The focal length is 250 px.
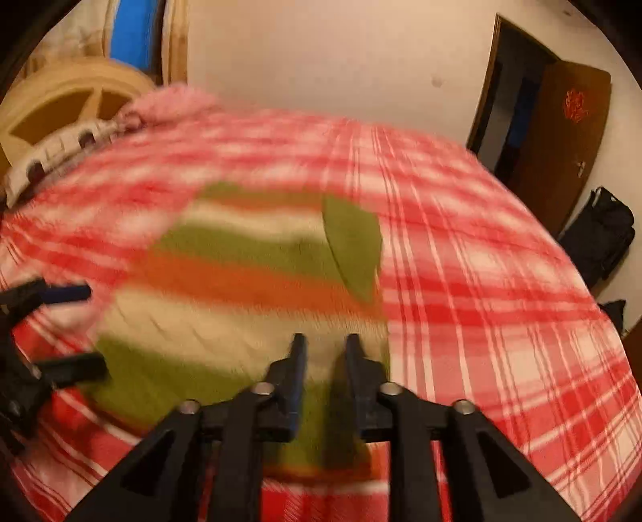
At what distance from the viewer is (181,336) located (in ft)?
0.423

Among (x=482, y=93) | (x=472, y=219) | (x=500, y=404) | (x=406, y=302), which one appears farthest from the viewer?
(x=482, y=93)

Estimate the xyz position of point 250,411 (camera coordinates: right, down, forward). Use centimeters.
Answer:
(-2.2, 4.1, 6.4)

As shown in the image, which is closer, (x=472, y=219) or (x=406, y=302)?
(x=406, y=302)

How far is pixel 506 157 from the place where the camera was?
2.699 meters

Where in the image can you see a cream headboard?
[68, 104]

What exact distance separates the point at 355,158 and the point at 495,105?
3.831 meters

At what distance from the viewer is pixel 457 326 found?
0.206 m

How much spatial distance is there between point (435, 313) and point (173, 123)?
1171 mm

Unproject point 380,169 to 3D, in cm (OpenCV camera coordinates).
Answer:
(11.8, -22.1, 46.5)

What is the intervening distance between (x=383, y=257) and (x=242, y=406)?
0.230m

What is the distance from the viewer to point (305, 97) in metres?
1.572

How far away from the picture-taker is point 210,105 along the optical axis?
3.287ft

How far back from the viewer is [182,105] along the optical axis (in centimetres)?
83.5

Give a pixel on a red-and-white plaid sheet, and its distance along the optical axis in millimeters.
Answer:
[482,301], 234 millimeters

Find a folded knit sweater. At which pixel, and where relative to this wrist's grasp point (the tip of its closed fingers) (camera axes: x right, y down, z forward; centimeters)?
(240, 281), offset (-5.9, -3.3, 3.6)

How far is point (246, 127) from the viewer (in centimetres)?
67.6

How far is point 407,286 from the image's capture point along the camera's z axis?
0.780 feet

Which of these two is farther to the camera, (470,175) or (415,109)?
(415,109)

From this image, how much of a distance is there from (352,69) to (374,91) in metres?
0.256
